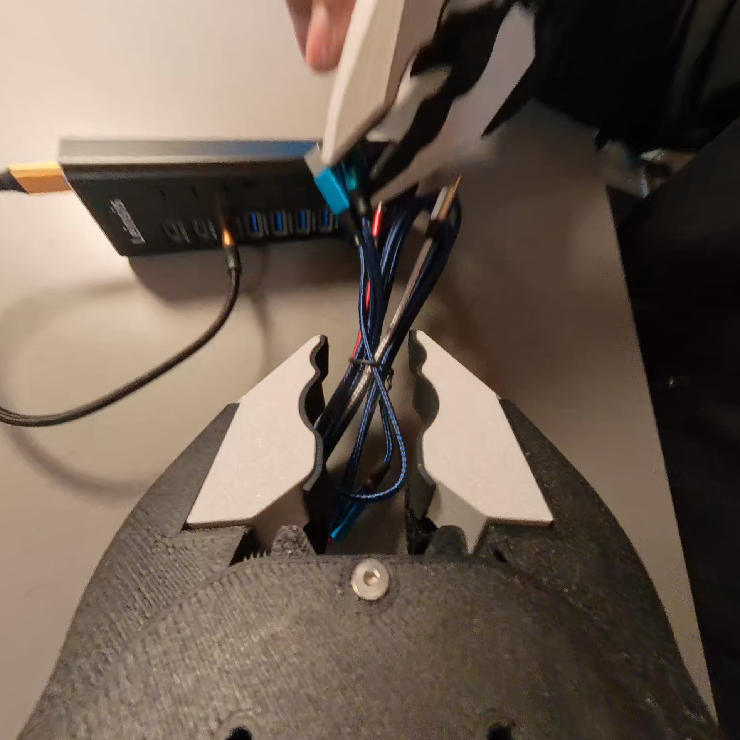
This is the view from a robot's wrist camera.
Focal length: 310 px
(1) Depth of the point at (x=24, y=670) from the viewer? Use a full sentence.
Solution: From the look of it, the point at (x=24, y=670) is 11.7 cm from the camera.
(2) Is the point at (x=36, y=375) at a shallower depth than the point at (x=665, y=444)? Yes or no?
Solution: yes
(3) Measure the straight-line distance from the point at (x=465, y=199) to the point at (x=387, y=515). Use a full sentence.
Solution: A string stretched from the point at (x=465, y=199) to the point at (x=387, y=515) would measure 23.4 cm.
(4) Which one is deeper in the image, the point at (x=179, y=276) or the point at (x=91, y=62)? Use a full sentence.
Solution: Checking the point at (x=91, y=62) against the point at (x=179, y=276), the farther from the camera turns out to be the point at (x=91, y=62).
(5) Pick the farther one: the point at (x=387, y=515) or the point at (x=465, y=199). Use a full sentence.
Solution: Of the two, the point at (x=387, y=515) and the point at (x=465, y=199), the farther is the point at (x=465, y=199).
(6) Measure the point at (x=24, y=670) to the point at (x=665, y=444), straight line. Use a full sentence.
Solution: The real-world distance between the point at (x=24, y=670) and the point at (x=665, y=444) is approximately 36.2 cm.
(7) Any idea how far the point at (x=91, y=62) is from the point at (x=36, y=375)? Use a full sentence.
Solution: A straight line from the point at (x=91, y=62) to the point at (x=36, y=375) would be 21.2 cm long.
